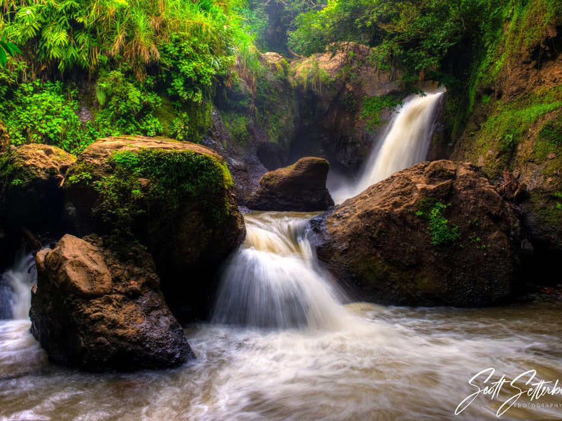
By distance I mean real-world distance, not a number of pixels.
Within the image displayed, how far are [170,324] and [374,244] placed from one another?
3.03 metres

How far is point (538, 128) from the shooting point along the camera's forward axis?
573 cm

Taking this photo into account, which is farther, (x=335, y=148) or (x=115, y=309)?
(x=335, y=148)

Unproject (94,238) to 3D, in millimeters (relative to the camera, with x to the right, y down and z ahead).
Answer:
(-1894, 287, 3419)

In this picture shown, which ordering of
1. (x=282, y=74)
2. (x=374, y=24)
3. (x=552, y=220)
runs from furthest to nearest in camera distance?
(x=282, y=74), (x=374, y=24), (x=552, y=220)

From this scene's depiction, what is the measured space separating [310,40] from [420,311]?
33.5ft

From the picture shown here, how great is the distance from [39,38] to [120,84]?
1.56 m

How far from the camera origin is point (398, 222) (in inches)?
193

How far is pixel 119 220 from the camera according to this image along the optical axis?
3456 mm

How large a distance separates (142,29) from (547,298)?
838cm

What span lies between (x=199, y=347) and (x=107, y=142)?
2.54 metres

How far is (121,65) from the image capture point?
6898mm

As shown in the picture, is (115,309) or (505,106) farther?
(505,106)

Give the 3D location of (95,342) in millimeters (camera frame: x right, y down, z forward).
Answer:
(-1495, 1062, 2717)

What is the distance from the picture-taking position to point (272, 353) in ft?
11.2

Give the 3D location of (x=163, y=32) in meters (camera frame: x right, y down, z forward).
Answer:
(-2.60, -3.94, 7.51)

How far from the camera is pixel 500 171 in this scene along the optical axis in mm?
6348

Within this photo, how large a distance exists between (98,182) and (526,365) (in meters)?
4.34

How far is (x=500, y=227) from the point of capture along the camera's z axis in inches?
193

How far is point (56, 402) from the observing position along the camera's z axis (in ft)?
7.61

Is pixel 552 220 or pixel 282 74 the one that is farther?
pixel 282 74

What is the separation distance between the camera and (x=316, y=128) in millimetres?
13287

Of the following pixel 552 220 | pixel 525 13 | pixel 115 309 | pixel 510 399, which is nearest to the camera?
pixel 510 399
